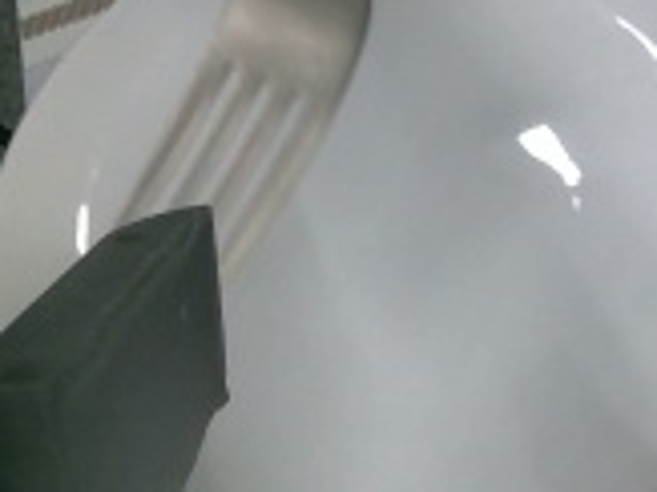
closer to camera: the spot at pixel (336, 231) or the spot at pixel (155, 260)?
The spot at pixel (155, 260).

Give the depth of the spot at pixel (50, 223) relative to the camera. (Unit: cm)
Approx. 22.2 cm.

Tell me the distance from the viewpoint to the spot at pixel (50, 425). (Unit: cm)
Approx. 6.5 cm.

distance from the spot at pixel (50, 425) to the spot at pixel (70, 316) (cm)?
Approx. 1.2 cm.

farther from camera: the spot at pixel (70, 316) than the spot at pixel (554, 248)?
Nope.

From this vantage point, how far off is the spot at pixel (538, 465) (cm)?
Approx. 15.9 cm.

